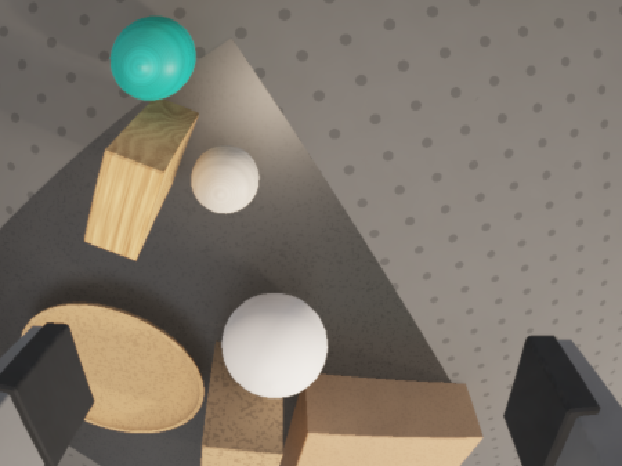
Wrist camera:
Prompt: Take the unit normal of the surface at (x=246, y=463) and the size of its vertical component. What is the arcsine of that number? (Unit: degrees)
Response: 90

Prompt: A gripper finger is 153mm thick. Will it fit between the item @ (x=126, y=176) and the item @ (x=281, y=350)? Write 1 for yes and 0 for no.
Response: 0

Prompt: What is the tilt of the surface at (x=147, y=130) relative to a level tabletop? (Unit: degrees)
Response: 90

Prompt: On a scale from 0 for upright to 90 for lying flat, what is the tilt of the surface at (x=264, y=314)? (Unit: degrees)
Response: 9

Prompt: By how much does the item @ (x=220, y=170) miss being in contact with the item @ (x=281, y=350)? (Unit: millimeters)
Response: 59

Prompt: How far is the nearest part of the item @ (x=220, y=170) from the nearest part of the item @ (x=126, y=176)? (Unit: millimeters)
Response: 8

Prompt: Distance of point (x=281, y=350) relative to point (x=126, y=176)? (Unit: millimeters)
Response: 129

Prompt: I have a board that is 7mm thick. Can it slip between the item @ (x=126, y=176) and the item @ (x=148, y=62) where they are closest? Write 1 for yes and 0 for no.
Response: 0

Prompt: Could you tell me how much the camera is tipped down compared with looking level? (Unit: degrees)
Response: 57

